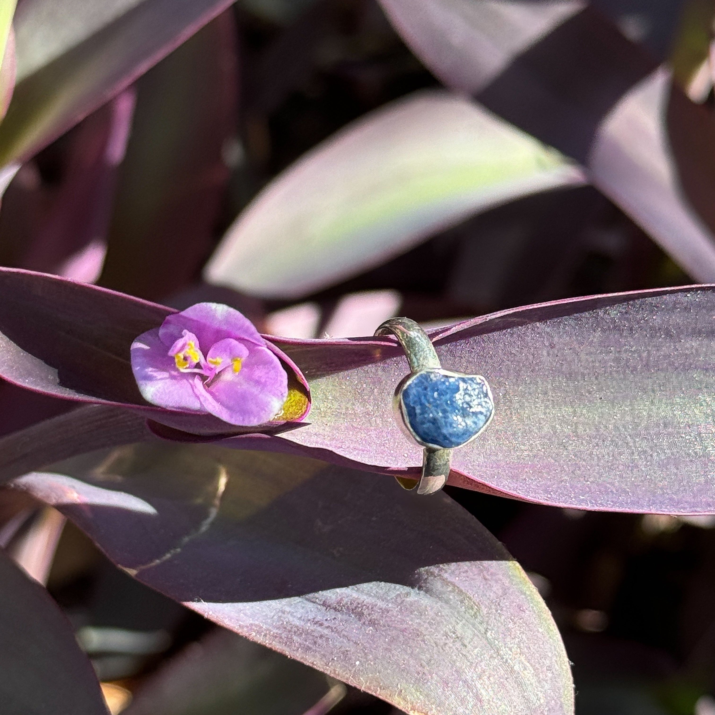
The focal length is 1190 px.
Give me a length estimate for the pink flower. 19 millimetres
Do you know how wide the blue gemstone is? 11 millimetres
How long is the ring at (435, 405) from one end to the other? 20 millimetres
